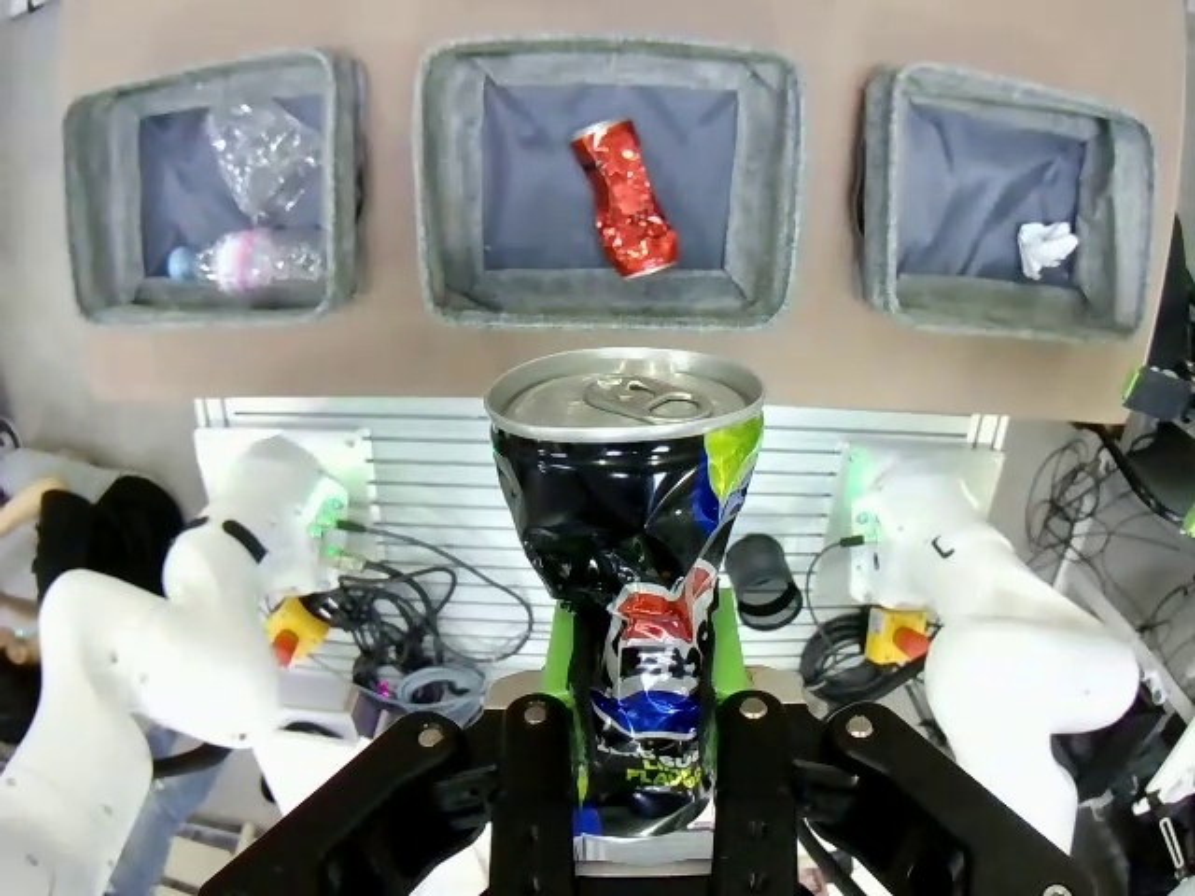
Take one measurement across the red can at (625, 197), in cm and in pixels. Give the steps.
Actual size ≈ 4.5 cm
Endpoints: (596, 209), (650, 188)
Size in the image = sqrt((650 - 596)^2 + (209 - 188)^2) = 58 px
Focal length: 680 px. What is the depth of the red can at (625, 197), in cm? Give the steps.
Depth = focal length * actual size / size in the image = 680 * 4.5 / 58 = 52.8 cm
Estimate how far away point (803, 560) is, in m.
0.87
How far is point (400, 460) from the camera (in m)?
0.80
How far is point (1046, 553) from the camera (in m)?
1.74
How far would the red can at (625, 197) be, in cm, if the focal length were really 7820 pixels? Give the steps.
Depth = focal length * actual size / size in the image = 7820 * 4.5 / 58 = 606.7 cm
